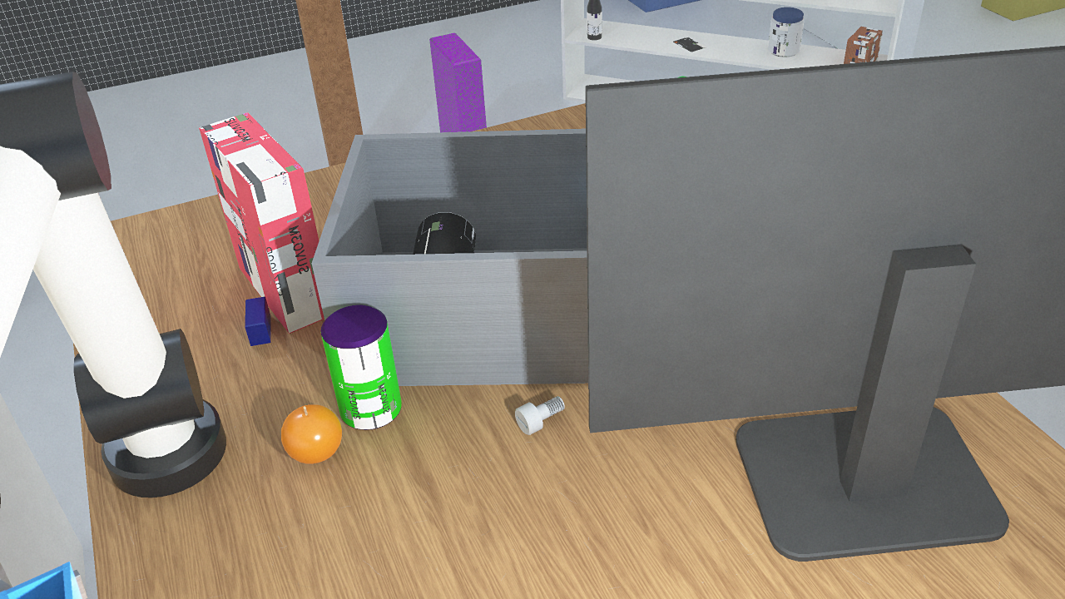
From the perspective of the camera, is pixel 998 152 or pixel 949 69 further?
pixel 998 152

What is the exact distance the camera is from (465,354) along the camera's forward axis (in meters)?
1.039

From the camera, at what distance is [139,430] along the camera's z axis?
922mm

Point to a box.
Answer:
(266, 216)

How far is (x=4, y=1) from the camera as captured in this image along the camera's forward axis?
2.859 m

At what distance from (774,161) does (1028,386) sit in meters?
0.367

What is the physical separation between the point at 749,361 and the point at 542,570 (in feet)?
0.866

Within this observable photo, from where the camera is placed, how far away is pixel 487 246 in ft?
4.116

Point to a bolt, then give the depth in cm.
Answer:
(536, 415), 98.8 cm

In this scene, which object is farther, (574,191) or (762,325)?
(574,191)

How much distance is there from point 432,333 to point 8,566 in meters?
0.674

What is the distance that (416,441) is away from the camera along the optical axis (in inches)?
39.52

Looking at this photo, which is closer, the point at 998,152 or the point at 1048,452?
the point at 998,152

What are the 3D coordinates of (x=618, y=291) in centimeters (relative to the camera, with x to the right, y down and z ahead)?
(6.7, -0.6, 75.8)

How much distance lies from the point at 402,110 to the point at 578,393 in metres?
2.021

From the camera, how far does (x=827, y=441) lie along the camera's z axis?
38.03 inches

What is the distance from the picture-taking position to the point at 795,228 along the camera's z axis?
73.6cm

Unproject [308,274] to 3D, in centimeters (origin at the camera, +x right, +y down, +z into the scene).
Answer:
(-25.9, -2.8, 112.0)

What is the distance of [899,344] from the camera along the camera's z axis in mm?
786
